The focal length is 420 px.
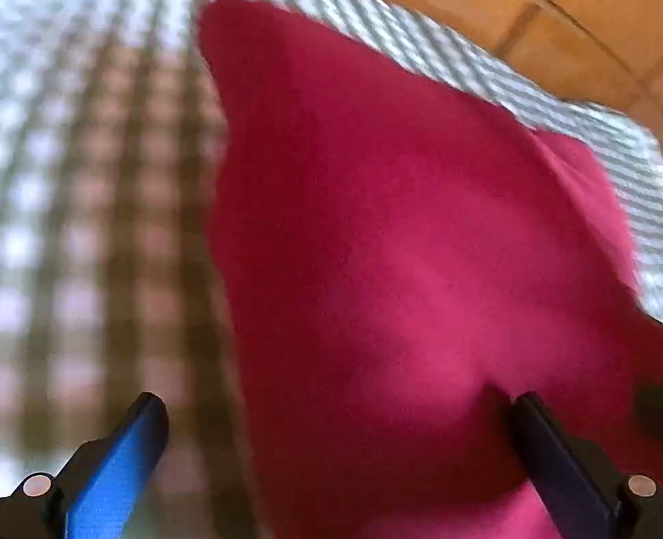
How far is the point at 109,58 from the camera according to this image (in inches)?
7.89

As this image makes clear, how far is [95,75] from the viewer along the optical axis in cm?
19.0

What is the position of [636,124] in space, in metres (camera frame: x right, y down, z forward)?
(0.529, -0.259, 0.556)

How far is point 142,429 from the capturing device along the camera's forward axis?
9.5 centimetres

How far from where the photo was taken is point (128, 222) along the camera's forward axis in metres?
0.160

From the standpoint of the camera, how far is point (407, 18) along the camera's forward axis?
373mm

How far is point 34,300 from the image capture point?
12.6 centimetres

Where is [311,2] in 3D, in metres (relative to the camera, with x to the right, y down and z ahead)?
(-0.018, -0.233, 0.311)

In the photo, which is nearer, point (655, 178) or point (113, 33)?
point (113, 33)

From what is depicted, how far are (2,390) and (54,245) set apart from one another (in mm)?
61

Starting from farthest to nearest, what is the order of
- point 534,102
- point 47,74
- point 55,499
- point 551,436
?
point 534,102 → point 47,74 → point 551,436 → point 55,499

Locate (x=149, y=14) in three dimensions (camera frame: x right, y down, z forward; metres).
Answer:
(-0.128, -0.179, 0.233)

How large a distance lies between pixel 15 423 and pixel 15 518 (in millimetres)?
70

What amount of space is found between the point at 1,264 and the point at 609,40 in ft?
2.610

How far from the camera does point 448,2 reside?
1.434ft

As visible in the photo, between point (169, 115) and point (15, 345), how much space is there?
136 mm

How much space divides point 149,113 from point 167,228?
7.3 centimetres

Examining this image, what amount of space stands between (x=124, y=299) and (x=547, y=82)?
2.260ft

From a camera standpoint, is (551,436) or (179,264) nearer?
(551,436)

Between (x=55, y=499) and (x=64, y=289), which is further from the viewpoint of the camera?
(x=64, y=289)

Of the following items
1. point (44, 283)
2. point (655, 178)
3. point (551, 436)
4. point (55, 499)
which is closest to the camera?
point (55, 499)

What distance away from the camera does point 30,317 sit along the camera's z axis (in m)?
0.123

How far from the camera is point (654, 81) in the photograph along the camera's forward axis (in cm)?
58.7
